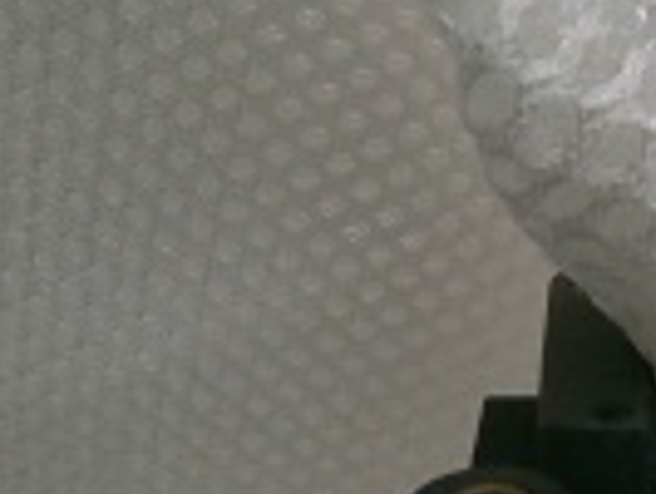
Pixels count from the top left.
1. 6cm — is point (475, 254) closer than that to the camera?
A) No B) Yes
A
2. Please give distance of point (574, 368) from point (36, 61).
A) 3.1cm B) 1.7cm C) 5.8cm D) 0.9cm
C
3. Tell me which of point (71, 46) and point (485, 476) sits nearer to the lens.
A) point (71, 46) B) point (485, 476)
B
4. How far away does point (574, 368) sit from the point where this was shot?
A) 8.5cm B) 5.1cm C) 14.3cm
A
